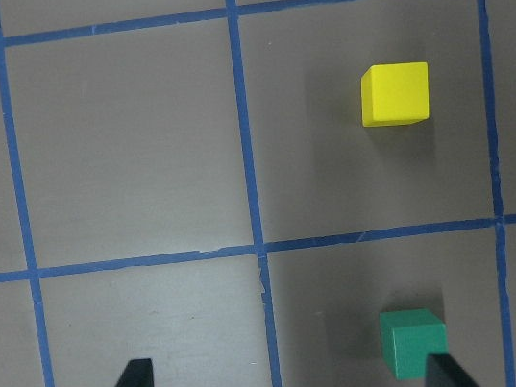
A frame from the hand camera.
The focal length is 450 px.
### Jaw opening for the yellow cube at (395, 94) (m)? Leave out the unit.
0.063

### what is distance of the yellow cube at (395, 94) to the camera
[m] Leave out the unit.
0.393

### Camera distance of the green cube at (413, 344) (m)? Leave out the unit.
0.408

